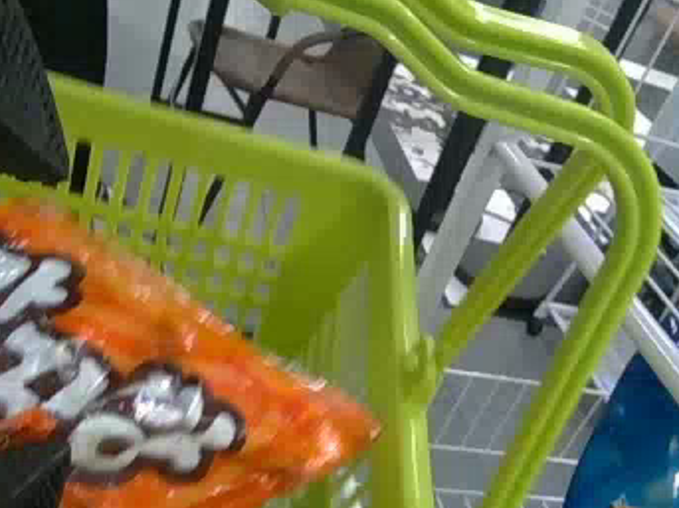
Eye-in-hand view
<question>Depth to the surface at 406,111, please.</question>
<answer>The surface at 406,111 sits about 3370 millimetres away.</answer>
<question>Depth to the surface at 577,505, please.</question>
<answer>The surface at 577,505 sits about 476 millimetres away.</answer>
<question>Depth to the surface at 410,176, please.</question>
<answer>The surface at 410,176 sits about 2789 millimetres away.</answer>
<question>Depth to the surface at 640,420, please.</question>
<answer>The surface at 640,420 sits about 450 millimetres away.</answer>
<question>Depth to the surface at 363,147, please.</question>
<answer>The surface at 363,147 sits about 1508 millimetres away.</answer>
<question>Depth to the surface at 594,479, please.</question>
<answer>The surface at 594,479 sits about 466 millimetres away.</answer>
